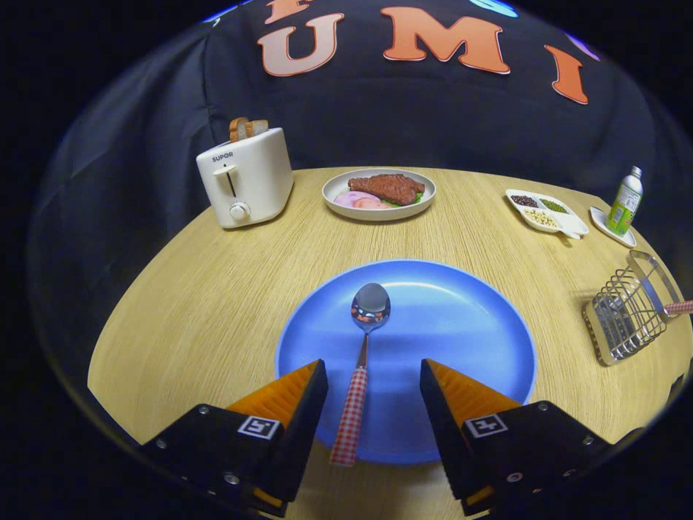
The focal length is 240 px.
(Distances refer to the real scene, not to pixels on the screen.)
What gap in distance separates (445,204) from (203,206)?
834 millimetres

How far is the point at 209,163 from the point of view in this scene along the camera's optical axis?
11.80 inches

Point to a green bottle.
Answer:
(625, 201)

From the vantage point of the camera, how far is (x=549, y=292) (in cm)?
20.1

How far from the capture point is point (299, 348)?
0.182m

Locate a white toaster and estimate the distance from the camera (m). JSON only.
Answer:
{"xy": [245, 182], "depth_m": 0.333}

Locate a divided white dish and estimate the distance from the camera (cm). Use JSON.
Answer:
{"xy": [547, 212], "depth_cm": 31.4}

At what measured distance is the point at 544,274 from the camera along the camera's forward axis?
224 mm

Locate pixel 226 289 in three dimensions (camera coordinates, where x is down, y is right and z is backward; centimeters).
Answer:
(4.1, -15.2, -27.4)

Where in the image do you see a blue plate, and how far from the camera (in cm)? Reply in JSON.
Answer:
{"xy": [456, 333], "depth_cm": 18.2}

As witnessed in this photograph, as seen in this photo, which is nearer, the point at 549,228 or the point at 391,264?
the point at 391,264

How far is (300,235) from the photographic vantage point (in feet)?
1.157

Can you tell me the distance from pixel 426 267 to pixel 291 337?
0.147 m

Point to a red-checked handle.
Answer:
(691, 305)

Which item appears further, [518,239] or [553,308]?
[518,239]

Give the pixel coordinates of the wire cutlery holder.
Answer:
(623, 318)

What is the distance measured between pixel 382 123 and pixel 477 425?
0.746 meters

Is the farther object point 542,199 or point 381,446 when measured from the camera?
point 542,199

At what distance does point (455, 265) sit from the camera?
263mm

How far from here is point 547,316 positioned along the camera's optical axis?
0.580 ft

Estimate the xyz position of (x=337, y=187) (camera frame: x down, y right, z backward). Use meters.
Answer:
(-0.163, -0.021, -0.449)

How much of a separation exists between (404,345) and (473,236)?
0.219m

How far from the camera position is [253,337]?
0.695 ft
